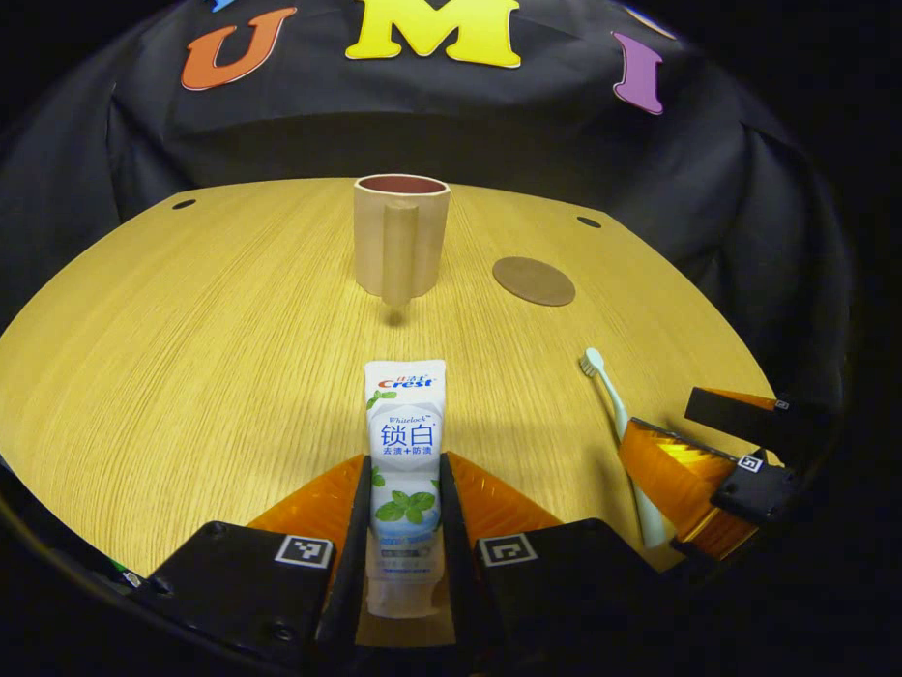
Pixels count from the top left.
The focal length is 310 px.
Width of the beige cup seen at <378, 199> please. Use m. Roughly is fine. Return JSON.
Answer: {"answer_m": 0.07}
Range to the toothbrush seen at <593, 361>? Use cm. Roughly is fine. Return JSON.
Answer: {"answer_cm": 20}
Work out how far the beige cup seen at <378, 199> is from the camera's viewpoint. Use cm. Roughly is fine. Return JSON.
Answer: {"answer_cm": 19}
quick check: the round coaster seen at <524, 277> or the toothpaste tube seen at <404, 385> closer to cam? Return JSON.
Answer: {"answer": "toothpaste tube"}
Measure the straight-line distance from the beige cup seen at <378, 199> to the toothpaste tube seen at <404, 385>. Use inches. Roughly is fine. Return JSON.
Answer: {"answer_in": 6}
